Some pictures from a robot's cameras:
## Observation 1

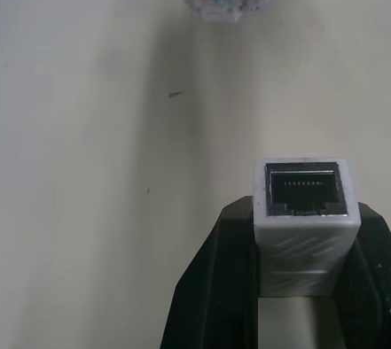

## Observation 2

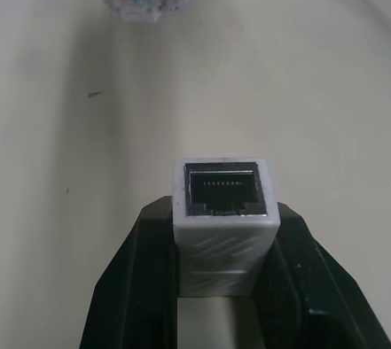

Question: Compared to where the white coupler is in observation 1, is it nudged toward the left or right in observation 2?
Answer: left

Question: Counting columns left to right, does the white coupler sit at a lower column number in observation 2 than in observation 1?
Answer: yes

